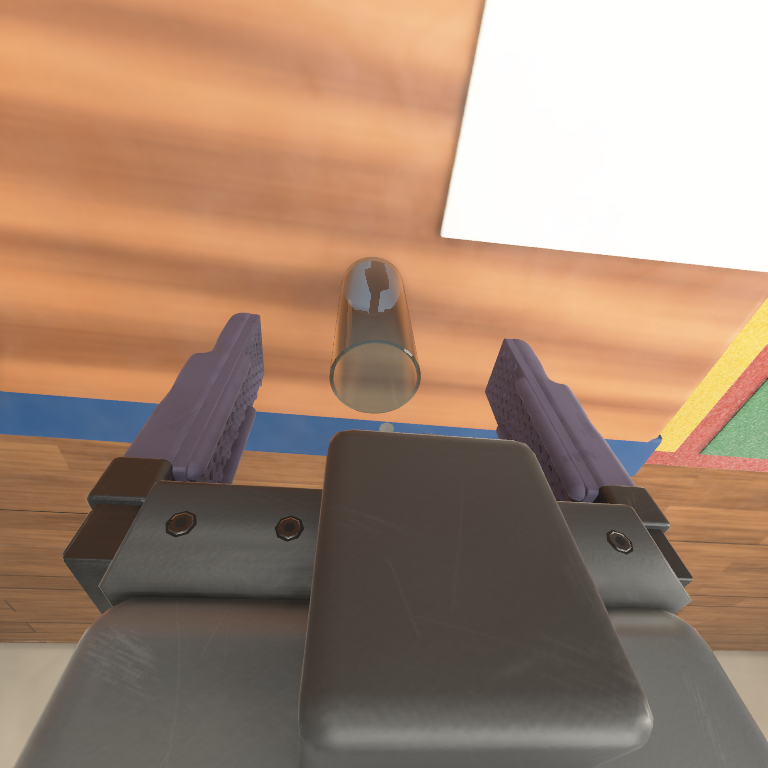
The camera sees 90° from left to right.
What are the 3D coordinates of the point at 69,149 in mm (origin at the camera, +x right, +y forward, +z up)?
(-145, 178, 108)

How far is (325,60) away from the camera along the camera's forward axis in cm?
16.2

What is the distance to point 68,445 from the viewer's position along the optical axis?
1.30m

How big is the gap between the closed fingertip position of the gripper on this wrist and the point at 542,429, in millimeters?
70

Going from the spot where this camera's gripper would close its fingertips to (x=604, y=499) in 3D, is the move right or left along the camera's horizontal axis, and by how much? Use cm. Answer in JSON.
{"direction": "right", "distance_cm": 5.4}

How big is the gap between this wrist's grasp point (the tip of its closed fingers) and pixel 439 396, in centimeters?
12.6

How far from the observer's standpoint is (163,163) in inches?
7.18

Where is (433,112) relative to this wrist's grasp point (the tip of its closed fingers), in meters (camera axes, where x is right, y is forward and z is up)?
(0.023, 0.017, 0.112)

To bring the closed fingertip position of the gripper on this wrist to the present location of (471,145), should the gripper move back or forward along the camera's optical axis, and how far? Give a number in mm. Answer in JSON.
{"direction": "forward", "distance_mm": 21}

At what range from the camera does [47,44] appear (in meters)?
0.16

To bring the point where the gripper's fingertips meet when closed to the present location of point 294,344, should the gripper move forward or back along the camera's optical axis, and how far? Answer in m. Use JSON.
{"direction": "forward", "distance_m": 0.087}

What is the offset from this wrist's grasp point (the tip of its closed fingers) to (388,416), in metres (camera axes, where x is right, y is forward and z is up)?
(0.004, 0.127, -0.036)

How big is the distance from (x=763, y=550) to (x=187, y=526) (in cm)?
277.4

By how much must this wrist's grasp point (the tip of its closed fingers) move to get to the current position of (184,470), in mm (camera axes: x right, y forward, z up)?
(-43, -72, -31)

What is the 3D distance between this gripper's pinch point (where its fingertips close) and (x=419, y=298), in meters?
0.08

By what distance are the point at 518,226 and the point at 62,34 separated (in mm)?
213

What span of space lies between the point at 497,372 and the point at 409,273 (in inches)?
3.58

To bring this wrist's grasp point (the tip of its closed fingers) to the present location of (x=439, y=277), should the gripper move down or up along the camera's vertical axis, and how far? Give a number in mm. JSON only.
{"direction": "up", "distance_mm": 50}

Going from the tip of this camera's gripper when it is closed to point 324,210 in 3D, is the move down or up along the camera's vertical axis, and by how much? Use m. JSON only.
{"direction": "up", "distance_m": 0.078}

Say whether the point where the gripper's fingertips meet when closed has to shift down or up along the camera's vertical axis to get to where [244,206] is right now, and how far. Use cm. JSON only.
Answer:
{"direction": "up", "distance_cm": 7.8}
